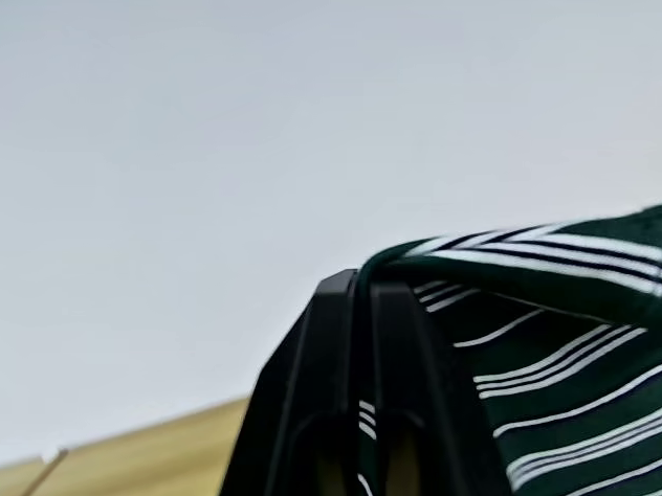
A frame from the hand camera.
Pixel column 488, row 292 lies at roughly 0.088 metres from the camera.
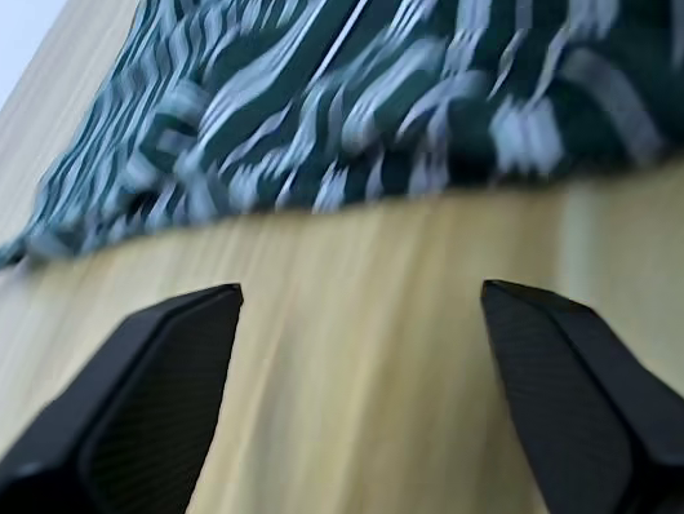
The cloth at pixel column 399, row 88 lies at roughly 0.137 metres from the camera.
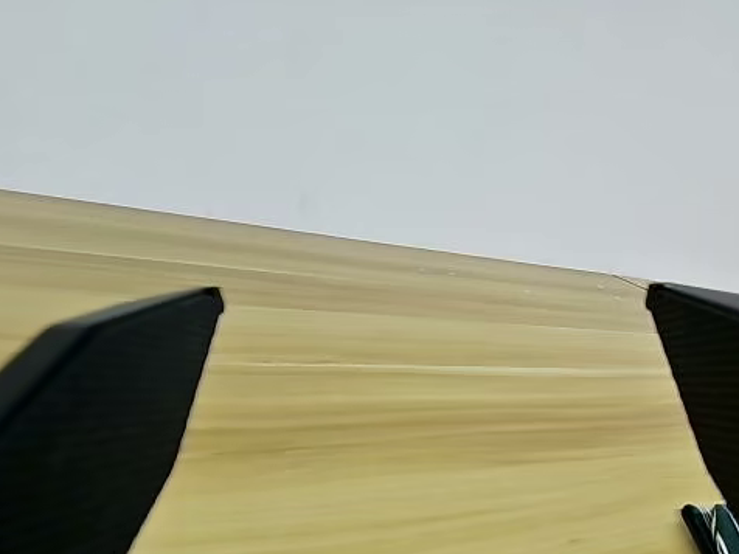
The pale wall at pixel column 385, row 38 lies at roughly 0.545 metres from the camera.
